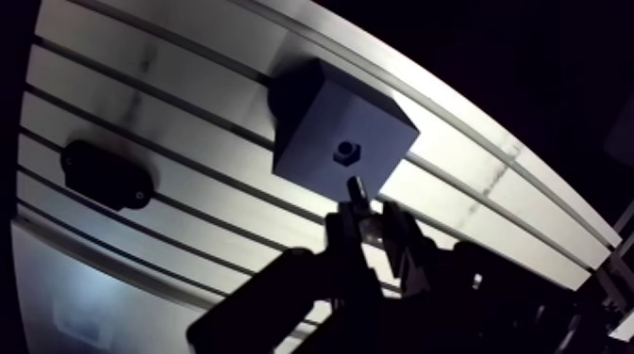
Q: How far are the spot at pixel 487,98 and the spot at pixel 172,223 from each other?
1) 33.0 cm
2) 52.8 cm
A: 1)
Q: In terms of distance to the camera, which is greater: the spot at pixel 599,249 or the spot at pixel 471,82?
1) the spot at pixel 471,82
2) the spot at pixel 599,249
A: 2)
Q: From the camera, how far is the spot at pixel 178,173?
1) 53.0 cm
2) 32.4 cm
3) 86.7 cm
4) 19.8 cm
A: 2)
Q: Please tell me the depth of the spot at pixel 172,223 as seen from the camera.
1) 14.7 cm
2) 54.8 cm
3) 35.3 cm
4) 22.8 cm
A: 3)
